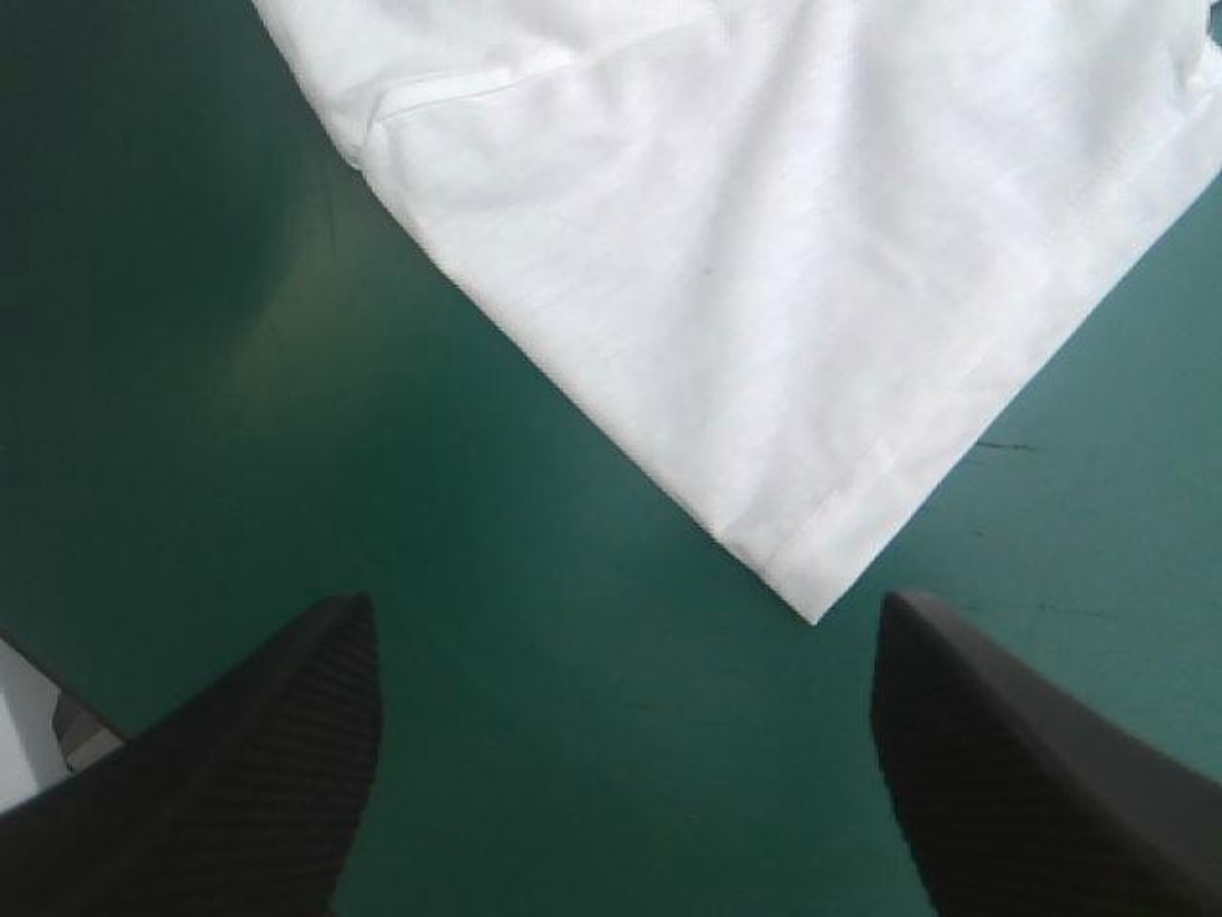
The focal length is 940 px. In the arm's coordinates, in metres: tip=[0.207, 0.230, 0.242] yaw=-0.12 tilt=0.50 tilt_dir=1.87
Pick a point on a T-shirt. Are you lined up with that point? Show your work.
T-shirt: at (764, 251)
Spot straight below the gripper: (726, 576)
Error right in the image ~ 0.011 m
Error up in the image ~ 0.095 m
Image right, in the arm's axes = (cos(yaw), sin(yaw)) = (cos(-0.12), sin(-0.12)) = (0.993, -0.120)
Image up, in the arm's axes = (-sin(yaw), cos(yaw)) = (0.120, 0.993)
Move = error right * image right + error up * image up = 0.011 * (0.993, -0.120) + 0.095 * (0.120, 0.993) = (0.022, 0.093) m
New position = tip + move = (0.207, 0.230) + (0.022, 0.093) = (0.229, 0.323) m
Length of the move = sqrt(0.022**2 + 0.093**2) = 0.096 m
Lined up (within 0.02 m)? 0.096 >= 0.02, so no
